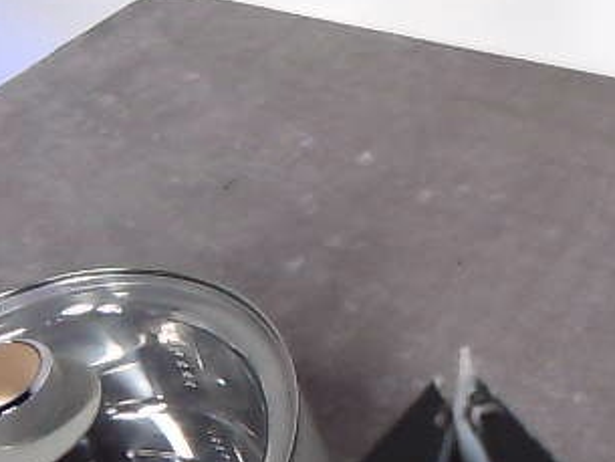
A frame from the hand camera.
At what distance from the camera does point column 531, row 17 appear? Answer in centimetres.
It's 85.9 cm away.
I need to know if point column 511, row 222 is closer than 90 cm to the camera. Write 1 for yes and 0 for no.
1
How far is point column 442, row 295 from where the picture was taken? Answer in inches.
Estimated at 25.9 in.
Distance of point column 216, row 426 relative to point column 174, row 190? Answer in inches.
It's about 12.9 in.
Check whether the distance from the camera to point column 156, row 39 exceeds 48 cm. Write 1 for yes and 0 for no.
1
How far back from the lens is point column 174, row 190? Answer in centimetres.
The camera is 81.8 cm from point column 174, row 190.
